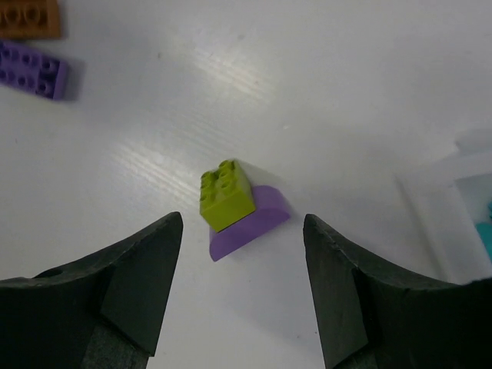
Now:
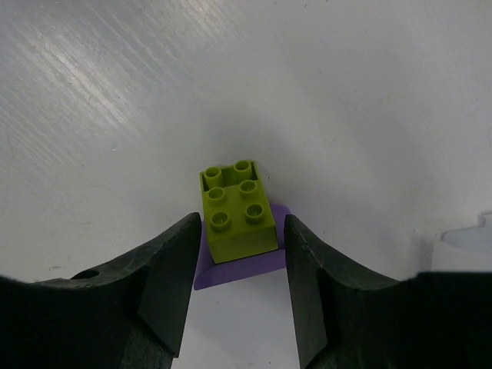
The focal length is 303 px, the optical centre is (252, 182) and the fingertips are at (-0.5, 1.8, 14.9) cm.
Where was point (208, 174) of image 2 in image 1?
[203, 176]
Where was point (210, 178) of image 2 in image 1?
[203, 178]
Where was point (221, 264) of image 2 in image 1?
[221, 232]
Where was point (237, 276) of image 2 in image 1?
[241, 242]
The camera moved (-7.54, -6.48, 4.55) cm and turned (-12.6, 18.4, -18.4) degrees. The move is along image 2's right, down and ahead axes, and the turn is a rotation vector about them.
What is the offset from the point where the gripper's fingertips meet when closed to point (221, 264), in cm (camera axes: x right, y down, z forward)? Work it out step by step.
Match in image 1: (221, 232)
Lens distortion: small
Corrected for the turn = (221, 232) rotated by (12.6, -18.4, 18.4) degrees = (113, 137)
Parallax in y = 137 − 264 = -127 px
Pixels from centre = 137 − 182 = -45 px
Depth = (focal length × move down − pixels from centre × move ahead) / parallax = (303 × (-6.48) − (-45) × 4.55) / (-127) = (-1963.44 − (-204.75)) / (-127) = -1758.69 / (-127) = 13.8 cm
Right of the camera = (x − centre x) × depth / focal length = (221 − 252) × 13.8 / 303 = -1.4 cm
Down from the camera = (y − centre y) × depth / focal length = (264 − 182) × 13.8 / 303 = 3.7 cm
From the fingertips = (right, down, depth) − fingertips = (-1.4, 3.7, 13.8) − (-0.5, 1.8, 14.9) = (-0.9, 1.9, -1.1) cm
Would closing now pinch that exact spot? yes
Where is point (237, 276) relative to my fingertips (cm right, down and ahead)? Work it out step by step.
Match in image 1: (241, 242)
Lens distortion: small
Corrected for the turn = (241, 242) rotated by (12.6, -18.4, 18.4) degrees = (132, 154)
Parallax in y = 154 − 276 = -122 px
Pixels from centre = 154 − 182 = -28 px
Depth = (focal length × move down − pixels from centre × move ahead) / parallax = (303 × (-6.48) − (-28) × 4.55) / (-122) = (-1963.44 − (-127.4)) / (-122) = -1836.04 / (-122) = 15.0 cm
Right of the camera = (x − centre x) × depth / focal length = (237 − 252) × 15.0 / 303 = -0.7 cm
Down from the camera = (y − centre y) × depth / focal length = (276 − 182) × 15.0 / 303 = 4.7 cm
From the fingertips = (right, down, depth) − fingertips = (-0.7, 4.7, 15.0) − (-0.5, 1.8, 14.9) = (-0.2, 2.9, 0.1) cm
Would closing now pinch that exact spot? no
